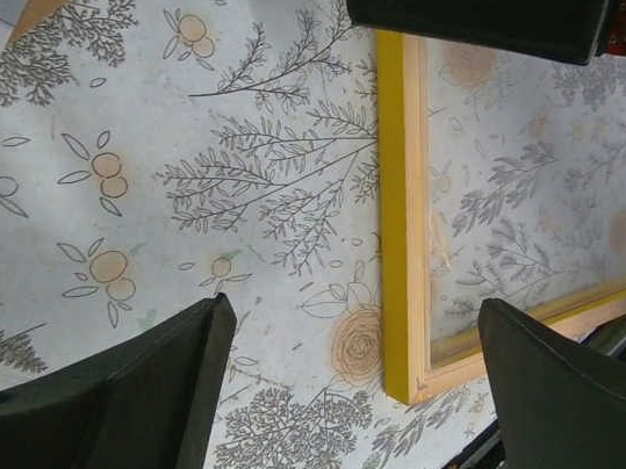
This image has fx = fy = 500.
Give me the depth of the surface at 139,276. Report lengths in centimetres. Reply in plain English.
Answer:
From where the picture was taken, the surface at 139,276 is about 19.6 centimetres away.
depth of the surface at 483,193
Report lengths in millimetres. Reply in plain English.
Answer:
The distance from the camera to the surface at 483,193 is 289 millimetres.
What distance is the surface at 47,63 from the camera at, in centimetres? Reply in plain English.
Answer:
The camera sees the surface at 47,63 at a depth of 17.3 centimetres.
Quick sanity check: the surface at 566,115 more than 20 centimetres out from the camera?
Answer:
Yes.
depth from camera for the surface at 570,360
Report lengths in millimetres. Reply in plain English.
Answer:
From where the picture was taken, the surface at 570,360 is about 88 millimetres away.
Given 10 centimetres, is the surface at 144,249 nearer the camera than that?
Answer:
No.
